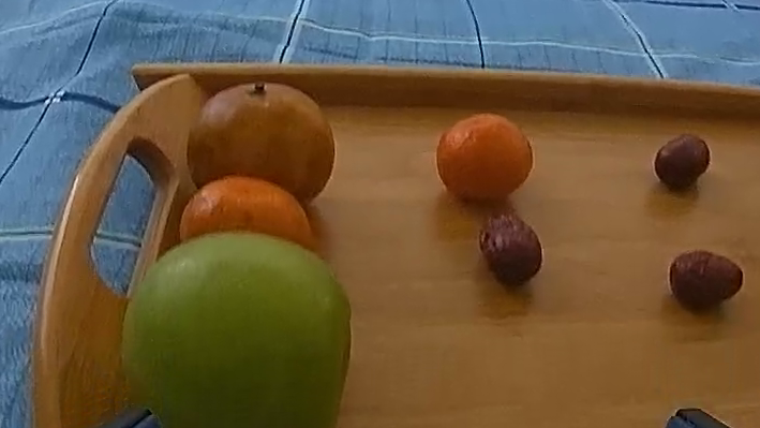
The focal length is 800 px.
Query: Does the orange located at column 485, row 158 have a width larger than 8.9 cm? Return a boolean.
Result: false
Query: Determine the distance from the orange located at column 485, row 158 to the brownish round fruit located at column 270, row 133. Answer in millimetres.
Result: ~83 mm
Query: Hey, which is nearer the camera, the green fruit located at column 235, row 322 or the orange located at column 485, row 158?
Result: the green fruit
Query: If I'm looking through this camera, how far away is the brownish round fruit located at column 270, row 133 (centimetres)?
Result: ~27.1 cm
